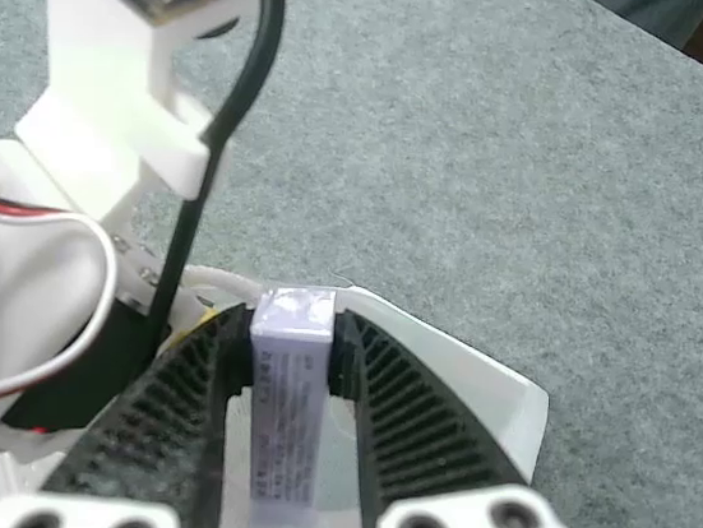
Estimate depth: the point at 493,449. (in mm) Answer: 94 mm
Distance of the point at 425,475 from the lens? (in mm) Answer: 90 mm
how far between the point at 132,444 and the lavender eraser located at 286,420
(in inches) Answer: 2.1 in
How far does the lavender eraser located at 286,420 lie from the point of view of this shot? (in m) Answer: 0.139 m
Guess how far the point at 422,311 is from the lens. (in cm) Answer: 33.9 cm
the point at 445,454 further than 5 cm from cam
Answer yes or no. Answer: yes
